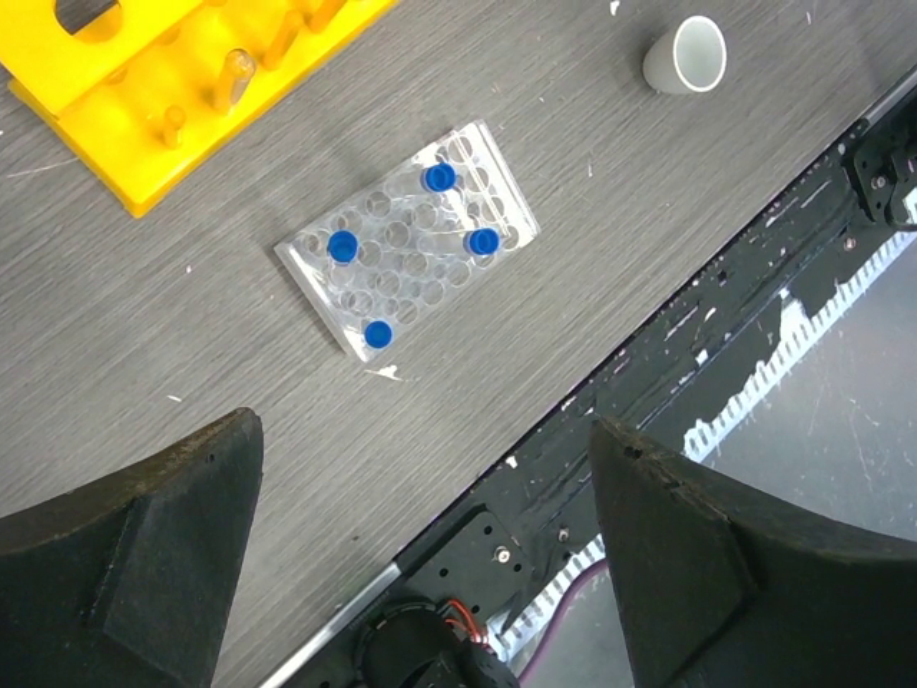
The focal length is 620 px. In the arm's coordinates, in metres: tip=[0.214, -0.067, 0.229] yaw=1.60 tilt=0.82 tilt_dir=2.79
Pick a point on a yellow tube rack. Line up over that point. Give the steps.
Yellow tube rack: pixel (145, 86)
Spot straight below the gripper: (284, 335)
Error right in the picture: about -0.065 m
Error up in the picture: about 0.122 m
Picture right, in the arm's axes = (cos(yaw), sin(yaw)) = (cos(1.60), sin(1.60)) = (-0.029, 1.000)
Picture up, in the arm's axes = (-sin(yaw), cos(yaw)) = (-1.000, -0.029)
Move = error right * picture right + error up * picture up = -0.065 * (-0.029, 1.000) + 0.122 * (-1.000, -0.029) = (-0.120, -0.069) m
Goal = tip + move = (0.214, -0.067) + (-0.120, -0.069) = (0.094, -0.136) m
Length of the move = sqrt((-0.120)^2 + (-0.069)^2) = 0.138 m
Lined up to begin with (within 0.02 m)? 0.138 >= 0.02, so no
